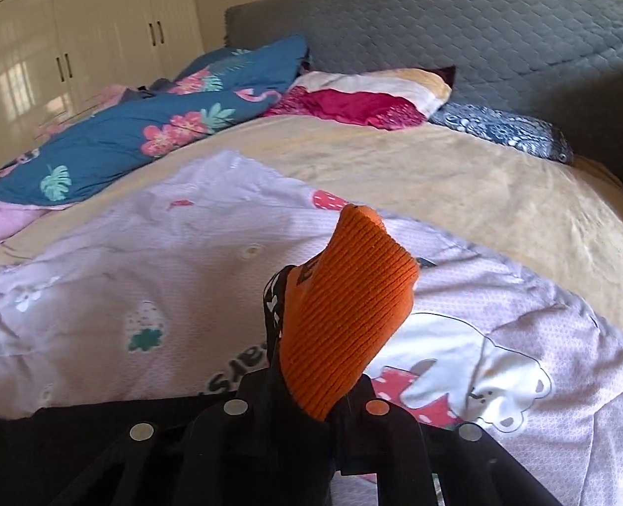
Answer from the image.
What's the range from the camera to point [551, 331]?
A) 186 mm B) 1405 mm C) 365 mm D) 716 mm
A) 186 mm
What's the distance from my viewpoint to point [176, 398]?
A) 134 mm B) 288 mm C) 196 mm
C) 196 mm
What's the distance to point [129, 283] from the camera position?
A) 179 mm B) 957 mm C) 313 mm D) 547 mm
C) 313 mm
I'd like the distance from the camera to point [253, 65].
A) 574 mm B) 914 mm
B) 914 mm
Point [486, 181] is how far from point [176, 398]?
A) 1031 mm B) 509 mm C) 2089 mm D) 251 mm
B) 509 mm
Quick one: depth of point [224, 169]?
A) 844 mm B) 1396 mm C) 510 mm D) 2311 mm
C) 510 mm
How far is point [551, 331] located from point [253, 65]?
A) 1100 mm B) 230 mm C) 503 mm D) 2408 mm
A) 1100 mm
